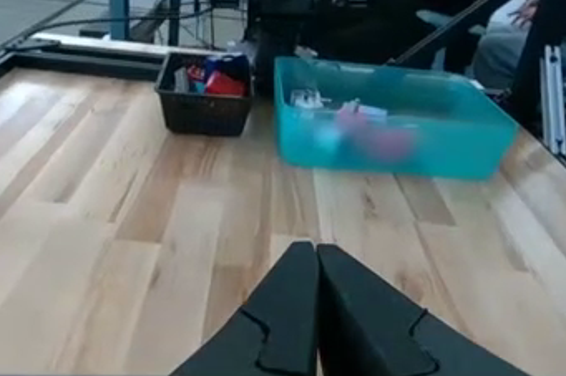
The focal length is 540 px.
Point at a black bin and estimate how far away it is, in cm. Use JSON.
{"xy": [200, 113], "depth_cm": 61.2}
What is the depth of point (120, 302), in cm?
37.7
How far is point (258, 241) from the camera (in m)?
0.457
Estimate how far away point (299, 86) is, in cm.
73.2
